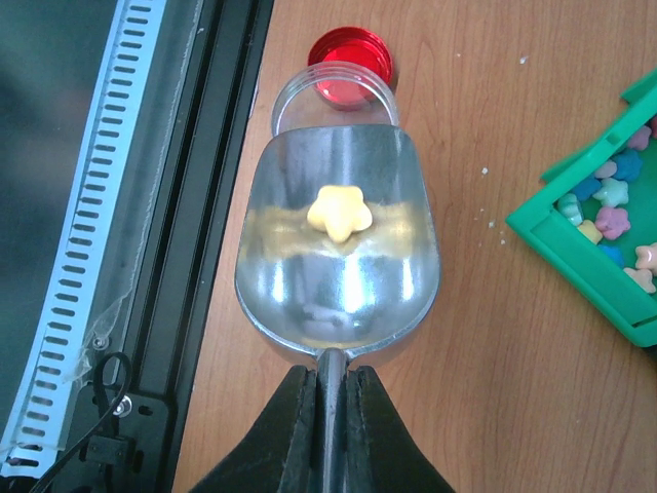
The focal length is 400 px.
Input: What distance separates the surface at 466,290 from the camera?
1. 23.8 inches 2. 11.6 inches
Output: 2. 11.6 inches
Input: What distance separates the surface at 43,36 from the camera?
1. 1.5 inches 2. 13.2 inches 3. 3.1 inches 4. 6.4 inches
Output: 2. 13.2 inches
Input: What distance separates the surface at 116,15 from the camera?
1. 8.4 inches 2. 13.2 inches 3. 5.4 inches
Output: 2. 13.2 inches
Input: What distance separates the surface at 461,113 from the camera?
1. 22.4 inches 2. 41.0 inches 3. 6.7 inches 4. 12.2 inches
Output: 4. 12.2 inches
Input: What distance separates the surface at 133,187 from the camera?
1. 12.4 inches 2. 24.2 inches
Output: 1. 12.4 inches
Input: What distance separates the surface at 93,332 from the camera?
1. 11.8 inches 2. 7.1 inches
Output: 1. 11.8 inches
